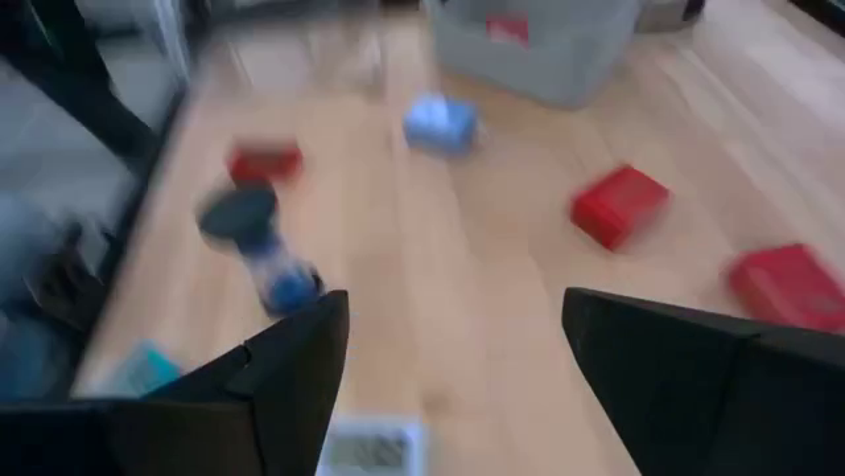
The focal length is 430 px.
- If a sideways scanning beam hits the red block @ (617,205) after the dark round cap @ (235,217), is it travelling toward the left or right?
= right
- Putting the red block @ (617,205) and the dark round cap @ (235,217) in a lunchbox without changing their sideways order in the image, on which side does the red block @ (617,205) end up: left or right?
= right
